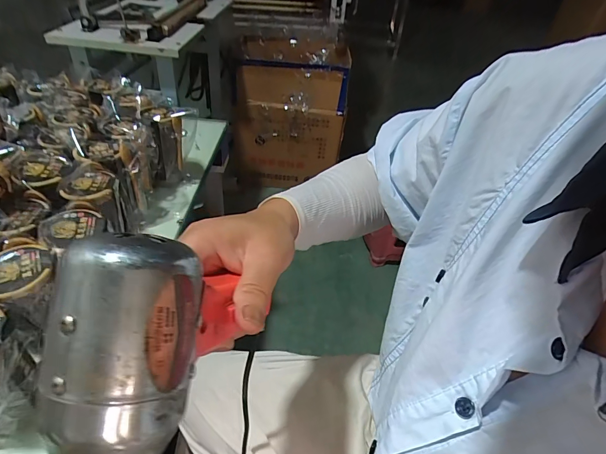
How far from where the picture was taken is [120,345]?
0.13m

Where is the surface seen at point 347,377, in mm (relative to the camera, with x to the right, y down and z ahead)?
(55, 188, 459)

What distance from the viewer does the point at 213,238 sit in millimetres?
220

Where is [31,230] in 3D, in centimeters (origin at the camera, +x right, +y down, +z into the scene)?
(-29.5, 0.4, 39.2)

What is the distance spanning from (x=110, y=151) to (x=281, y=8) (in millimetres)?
1286

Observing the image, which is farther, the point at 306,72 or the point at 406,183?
the point at 306,72

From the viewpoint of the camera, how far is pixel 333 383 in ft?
1.48

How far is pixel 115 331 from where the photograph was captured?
128mm

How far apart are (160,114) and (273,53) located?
121.9cm

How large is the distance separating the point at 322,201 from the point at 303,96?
1.21m

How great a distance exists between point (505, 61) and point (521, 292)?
0.535 ft

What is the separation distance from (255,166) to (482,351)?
1507 millimetres

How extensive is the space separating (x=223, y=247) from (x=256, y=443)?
1.092ft

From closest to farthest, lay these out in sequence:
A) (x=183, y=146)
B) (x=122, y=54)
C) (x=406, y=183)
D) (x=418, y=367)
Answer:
(x=418, y=367) < (x=406, y=183) < (x=183, y=146) < (x=122, y=54)

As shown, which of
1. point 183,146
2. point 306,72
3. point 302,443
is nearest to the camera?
point 302,443

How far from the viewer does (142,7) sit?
1.10 m

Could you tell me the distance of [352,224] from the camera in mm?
351

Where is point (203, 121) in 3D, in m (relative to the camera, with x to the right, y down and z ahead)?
(-0.229, -0.244, 0.835)

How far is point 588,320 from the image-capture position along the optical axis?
6.74 inches

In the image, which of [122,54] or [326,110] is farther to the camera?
[326,110]

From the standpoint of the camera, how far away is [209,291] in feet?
0.62

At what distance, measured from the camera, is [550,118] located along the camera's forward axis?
0.713ft

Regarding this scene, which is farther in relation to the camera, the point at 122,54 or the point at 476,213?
the point at 122,54
